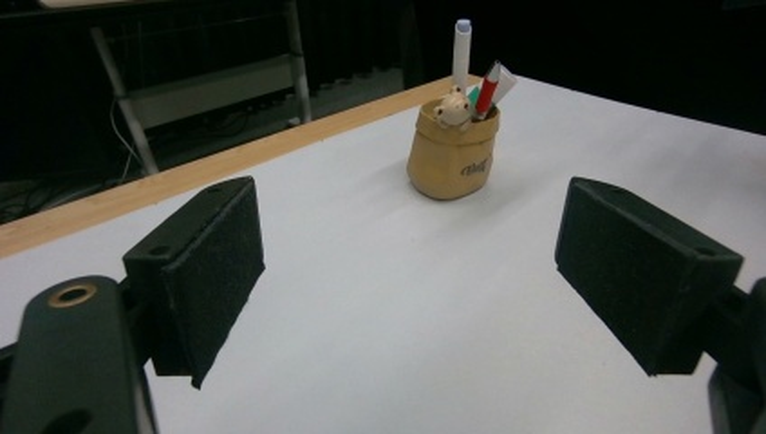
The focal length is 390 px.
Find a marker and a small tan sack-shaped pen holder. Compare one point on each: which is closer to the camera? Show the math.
Marker: at (461, 49), depth ≈ 31.5 cm
Small tan sack-shaped pen holder: at (450, 154), depth ≈ 35.3 cm
Compare the depths: 31.5 < 35.3
Answer: marker
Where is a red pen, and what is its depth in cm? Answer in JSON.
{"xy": [490, 80], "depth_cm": 30.0}
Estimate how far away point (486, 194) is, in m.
0.39
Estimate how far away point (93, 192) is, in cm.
160.9
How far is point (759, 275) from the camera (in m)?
0.29
